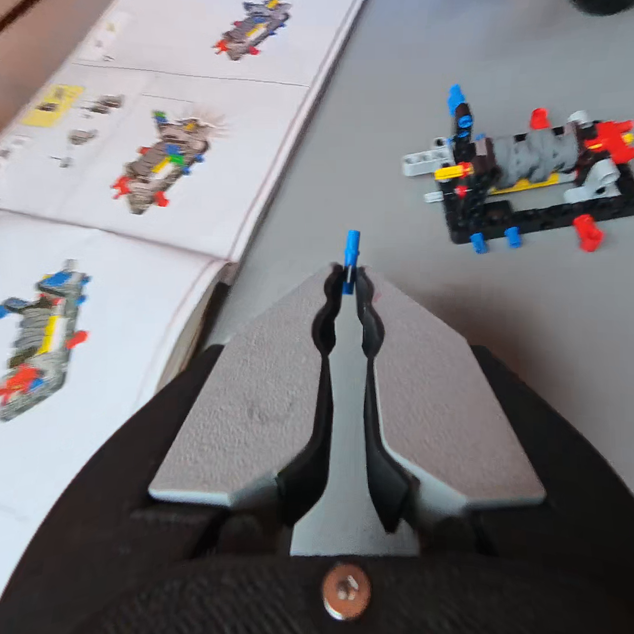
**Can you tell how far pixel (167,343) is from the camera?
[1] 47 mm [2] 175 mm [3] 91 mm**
2

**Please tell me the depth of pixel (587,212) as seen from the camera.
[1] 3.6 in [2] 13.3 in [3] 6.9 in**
3

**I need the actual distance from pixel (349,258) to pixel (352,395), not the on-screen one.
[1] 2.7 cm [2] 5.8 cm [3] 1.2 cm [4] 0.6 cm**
2

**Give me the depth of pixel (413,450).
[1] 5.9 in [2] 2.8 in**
2

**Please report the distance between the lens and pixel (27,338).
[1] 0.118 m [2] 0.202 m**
2

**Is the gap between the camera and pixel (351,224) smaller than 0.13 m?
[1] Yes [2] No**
2

